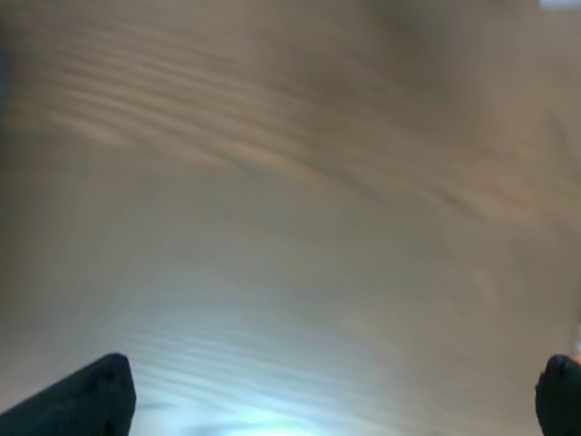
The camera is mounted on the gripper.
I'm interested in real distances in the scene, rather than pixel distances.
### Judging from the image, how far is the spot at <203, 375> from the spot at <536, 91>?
35.0 centimetres

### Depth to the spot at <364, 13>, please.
37.7 centimetres

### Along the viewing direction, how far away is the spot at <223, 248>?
36.0 centimetres

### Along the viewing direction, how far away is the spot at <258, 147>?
36.7 centimetres

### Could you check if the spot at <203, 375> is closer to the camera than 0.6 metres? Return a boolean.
true

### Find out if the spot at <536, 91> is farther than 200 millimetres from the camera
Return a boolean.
true

